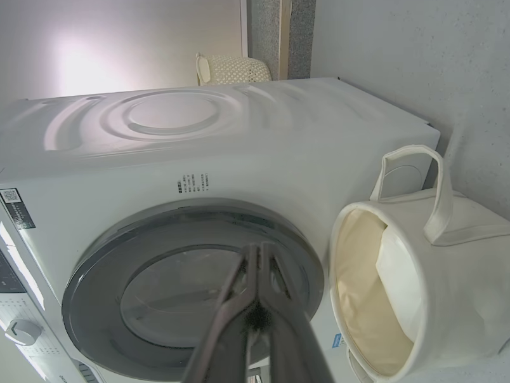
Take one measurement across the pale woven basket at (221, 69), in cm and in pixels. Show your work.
True size ≈ 24.9 cm
Endpoints: (196, 69), (269, 69)
Size in pixels = 269 − 196 = 73 px
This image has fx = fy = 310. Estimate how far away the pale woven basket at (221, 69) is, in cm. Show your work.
Depth = focal length × true size ÷ size in pixels = 310 × 24.9 ÷ 73 = 105.7 cm
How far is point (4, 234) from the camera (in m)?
0.437
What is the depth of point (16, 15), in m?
1.009
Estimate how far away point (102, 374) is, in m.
0.665
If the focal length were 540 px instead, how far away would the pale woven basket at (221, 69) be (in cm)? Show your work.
Depth = focal length × true size ÷ size in pixels = 540 × 24.9 ÷ 73 = 184.2 cm
